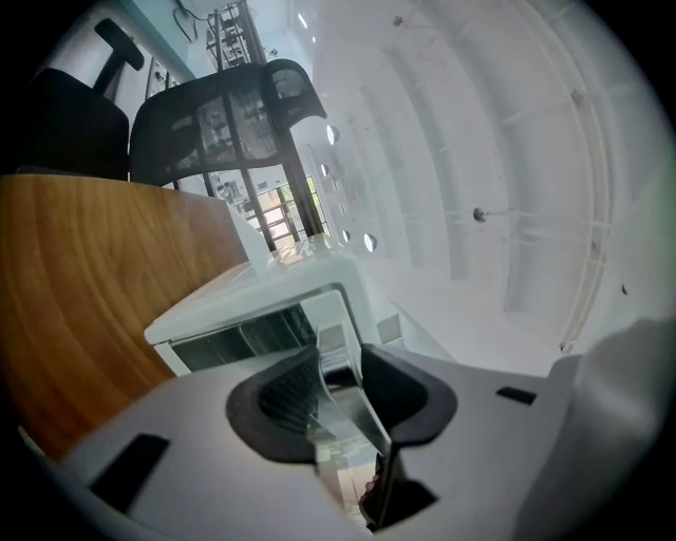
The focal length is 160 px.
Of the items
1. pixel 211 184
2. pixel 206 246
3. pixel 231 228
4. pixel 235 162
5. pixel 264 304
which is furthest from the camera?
pixel 211 184

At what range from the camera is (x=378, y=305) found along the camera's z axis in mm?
4158

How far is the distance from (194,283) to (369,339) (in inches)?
12.57

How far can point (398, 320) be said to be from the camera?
395.0cm

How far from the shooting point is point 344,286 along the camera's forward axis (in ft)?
0.37

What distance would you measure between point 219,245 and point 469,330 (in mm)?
2964

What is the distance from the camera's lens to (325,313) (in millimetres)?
116

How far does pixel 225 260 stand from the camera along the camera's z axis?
1.207 feet

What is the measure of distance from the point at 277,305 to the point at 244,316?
0.03 m

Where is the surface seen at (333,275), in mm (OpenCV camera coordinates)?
(-4, 4, 115)

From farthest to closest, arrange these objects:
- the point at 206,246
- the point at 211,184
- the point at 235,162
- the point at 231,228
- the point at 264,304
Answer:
the point at 211,184 → the point at 231,228 → the point at 235,162 → the point at 206,246 → the point at 264,304

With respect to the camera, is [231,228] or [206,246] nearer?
[206,246]

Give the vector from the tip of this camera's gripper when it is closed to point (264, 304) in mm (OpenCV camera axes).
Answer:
(-65, -26, 4)

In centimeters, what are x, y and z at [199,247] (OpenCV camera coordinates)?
(-30.2, -4.7, 27.6)

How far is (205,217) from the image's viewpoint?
0.32m

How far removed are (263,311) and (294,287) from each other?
3.4 centimetres

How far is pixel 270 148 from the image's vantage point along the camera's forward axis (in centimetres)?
37.7

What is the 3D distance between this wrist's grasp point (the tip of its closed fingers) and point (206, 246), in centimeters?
38.5

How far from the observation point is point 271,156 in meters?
0.38

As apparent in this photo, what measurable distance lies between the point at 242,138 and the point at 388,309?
13.828 feet

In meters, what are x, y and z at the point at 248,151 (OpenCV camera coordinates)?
(-0.258, -0.337, 0.357)

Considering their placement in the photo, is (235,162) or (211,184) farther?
(211,184)

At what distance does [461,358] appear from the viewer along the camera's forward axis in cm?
164.4

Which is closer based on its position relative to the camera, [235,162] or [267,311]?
[267,311]
